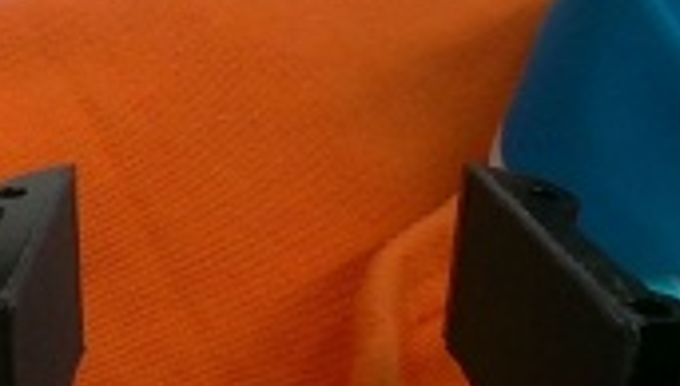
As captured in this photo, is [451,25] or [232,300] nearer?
[232,300]

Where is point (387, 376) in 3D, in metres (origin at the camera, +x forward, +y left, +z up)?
(0.135, -0.007, -0.028)

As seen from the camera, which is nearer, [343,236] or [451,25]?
[343,236]

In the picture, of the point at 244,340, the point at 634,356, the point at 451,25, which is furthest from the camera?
the point at 451,25

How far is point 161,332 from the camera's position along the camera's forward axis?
0.129 meters

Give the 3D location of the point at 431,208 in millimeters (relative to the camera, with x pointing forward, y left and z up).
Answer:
(176, -17, -3)

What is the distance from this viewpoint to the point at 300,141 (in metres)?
0.169

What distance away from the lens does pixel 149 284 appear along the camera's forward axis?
134 millimetres

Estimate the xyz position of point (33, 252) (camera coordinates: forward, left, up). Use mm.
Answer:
(82, 30, -6)

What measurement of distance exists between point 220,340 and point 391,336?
0.028 m

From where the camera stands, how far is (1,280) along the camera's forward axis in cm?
7.6

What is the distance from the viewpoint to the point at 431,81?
7.53 inches

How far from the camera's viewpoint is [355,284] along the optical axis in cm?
15.7

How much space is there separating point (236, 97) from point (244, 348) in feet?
0.176

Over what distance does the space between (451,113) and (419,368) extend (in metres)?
0.063

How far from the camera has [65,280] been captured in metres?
0.095

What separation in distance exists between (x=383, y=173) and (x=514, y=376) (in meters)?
0.081

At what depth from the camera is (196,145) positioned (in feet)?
0.519

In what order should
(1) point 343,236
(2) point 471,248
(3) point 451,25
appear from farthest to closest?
(3) point 451,25, (1) point 343,236, (2) point 471,248

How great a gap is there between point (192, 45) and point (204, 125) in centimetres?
1.8

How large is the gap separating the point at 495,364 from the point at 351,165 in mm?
75

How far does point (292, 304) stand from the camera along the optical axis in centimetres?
14.6
